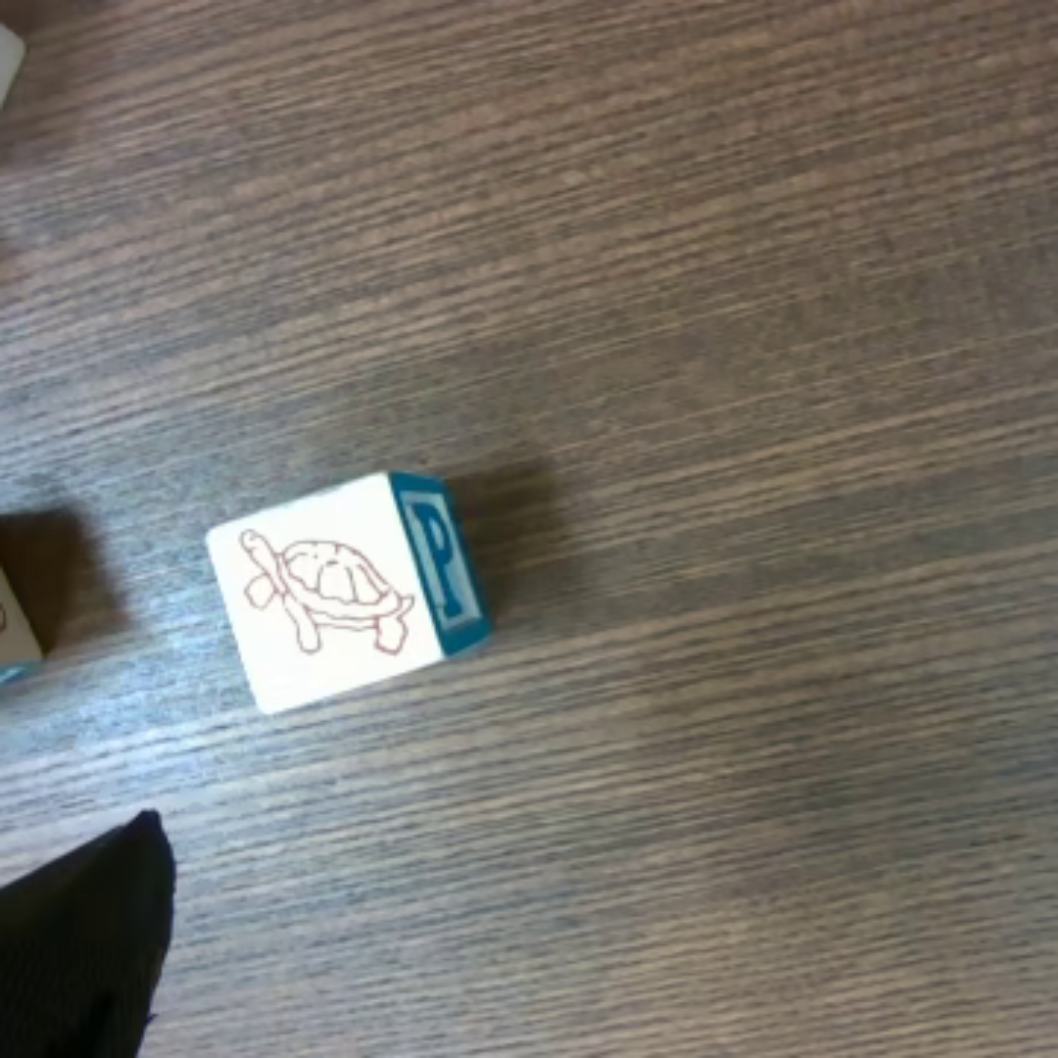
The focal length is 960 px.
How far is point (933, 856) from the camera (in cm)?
16.3
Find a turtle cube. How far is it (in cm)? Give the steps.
Position in the image: (342, 562)
Opposite edges: (319, 495), (378, 680)
Apparent size = √((378 - 319)² + (680 - 495)²) = 194 px
Actual size ≈ 2.9 cm
Distance = focal length × actual size / apparent size = 960 × 2.9 / 194 = 14.4 cm
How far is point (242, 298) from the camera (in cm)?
17.5
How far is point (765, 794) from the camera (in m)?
0.166
